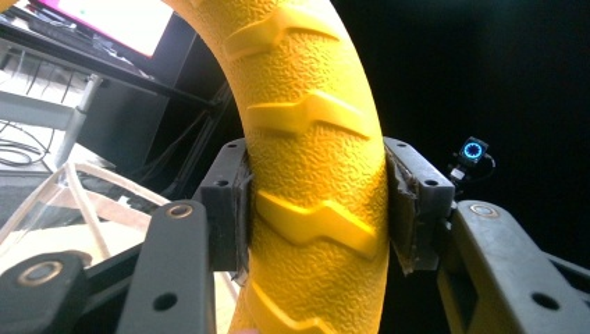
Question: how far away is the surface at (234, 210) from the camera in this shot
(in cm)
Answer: 7.7 centimeters from the camera.

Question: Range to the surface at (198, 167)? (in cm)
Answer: Depth: 158.4 centimeters.

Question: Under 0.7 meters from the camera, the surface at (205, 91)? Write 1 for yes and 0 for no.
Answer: 0

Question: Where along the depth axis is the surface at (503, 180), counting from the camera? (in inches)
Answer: It's about 41.0 inches away.

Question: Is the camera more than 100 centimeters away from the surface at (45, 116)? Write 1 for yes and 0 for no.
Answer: 1

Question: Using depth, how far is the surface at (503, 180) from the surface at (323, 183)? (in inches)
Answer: I'd say 47.2 inches.

